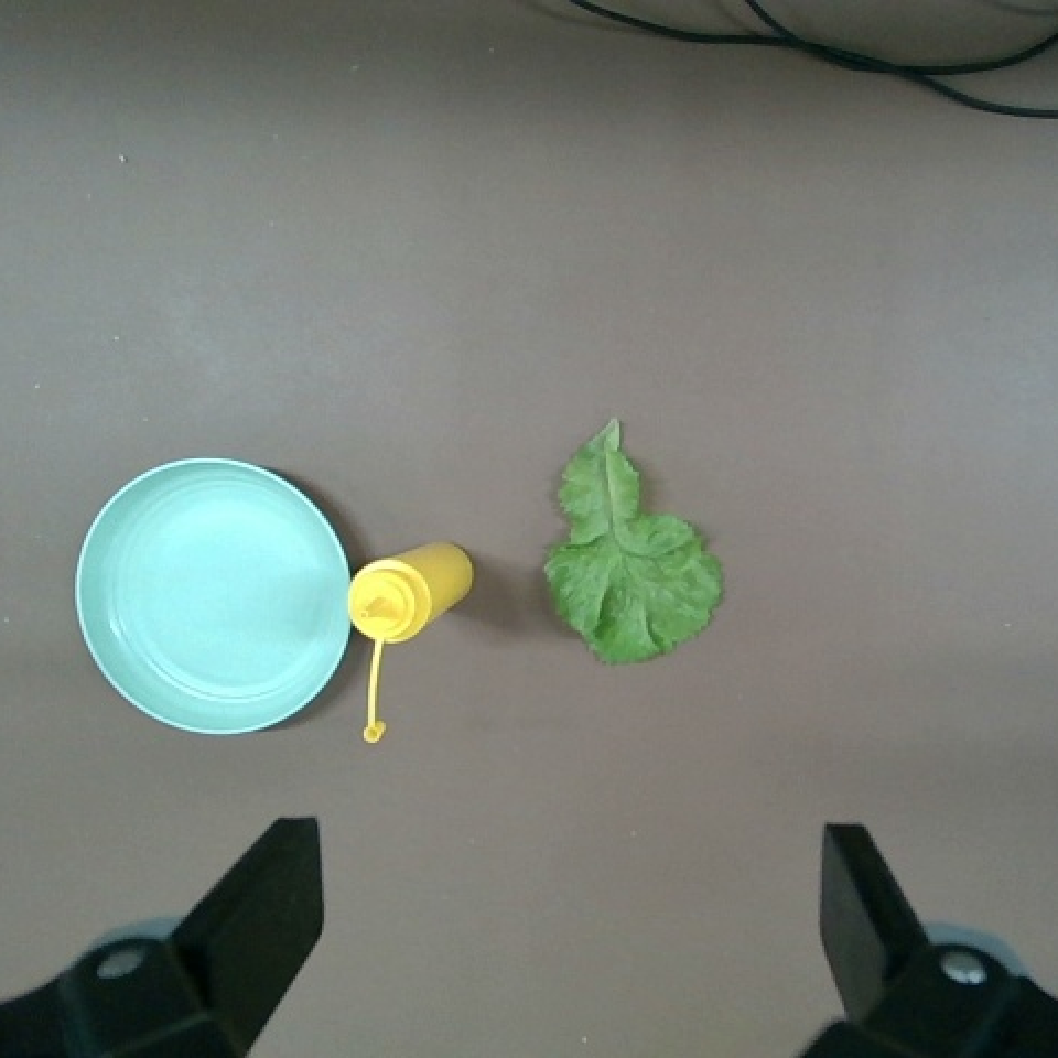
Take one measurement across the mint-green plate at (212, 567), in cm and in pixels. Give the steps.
True size ≈ 19.6 cm
Edge pixels: (212, 459), (212, 732)
Apparent size = 732 - 459 = 273 px
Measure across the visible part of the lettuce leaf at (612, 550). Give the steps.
True size ≈ 14.2 cm
Edge pixels: (562, 481), (678, 642)
Apparent size = sqrt((678 - 562)^2 + (642 - 481)^2) = 198 px
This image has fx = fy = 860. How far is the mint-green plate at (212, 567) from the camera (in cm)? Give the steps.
Depth = focal length * true size / apparent size = 860 * 19.6 / 273 = 61.7 cm
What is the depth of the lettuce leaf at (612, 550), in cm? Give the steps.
Depth = focal length * true size / apparent size = 860 * 14.2 / 198 = 61.7 cm
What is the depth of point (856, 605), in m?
0.617
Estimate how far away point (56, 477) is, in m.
0.621
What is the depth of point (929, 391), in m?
0.602
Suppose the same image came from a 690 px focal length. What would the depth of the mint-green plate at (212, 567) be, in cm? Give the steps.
Depth = focal length * true size / apparent size = 690 * 19.6 / 273 = 49.5 cm
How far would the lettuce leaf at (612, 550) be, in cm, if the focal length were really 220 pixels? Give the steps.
Depth = focal length * true size / apparent size = 220 * 14.2 / 198 = 15.8 cm
